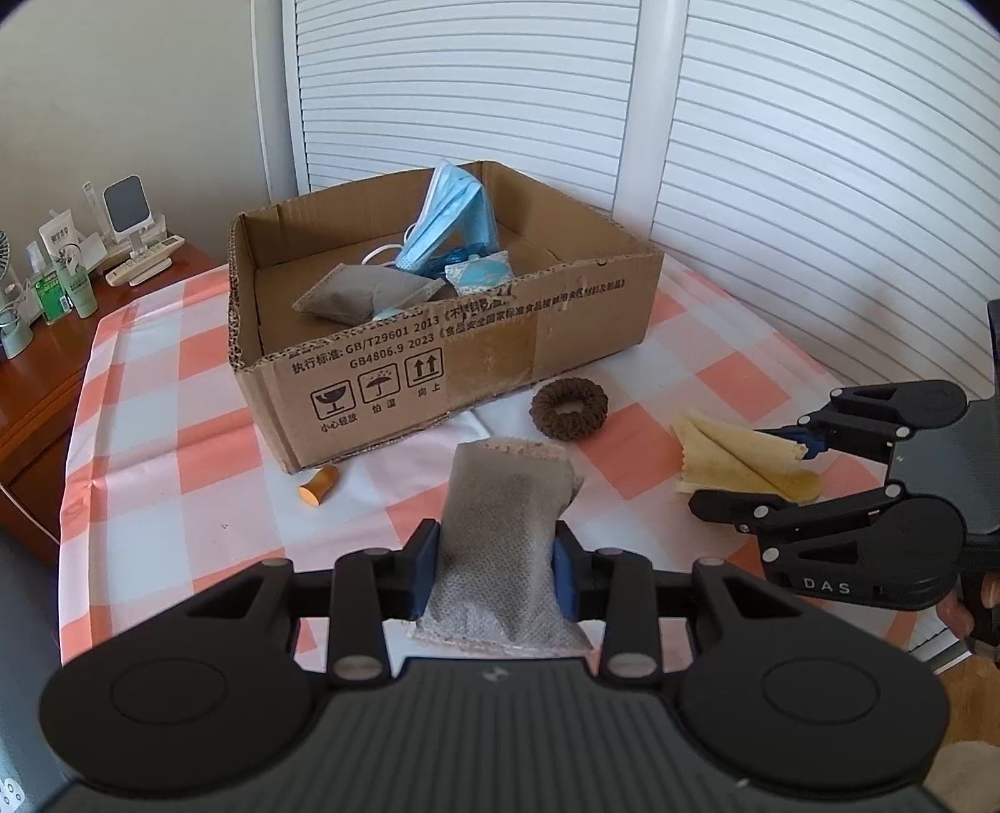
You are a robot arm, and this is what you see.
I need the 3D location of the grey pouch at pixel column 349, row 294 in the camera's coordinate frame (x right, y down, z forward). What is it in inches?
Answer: [-3.9, -3.3, 11.5]
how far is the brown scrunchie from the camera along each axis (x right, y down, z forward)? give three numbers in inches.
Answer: [1.5, 0.2, 10.1]
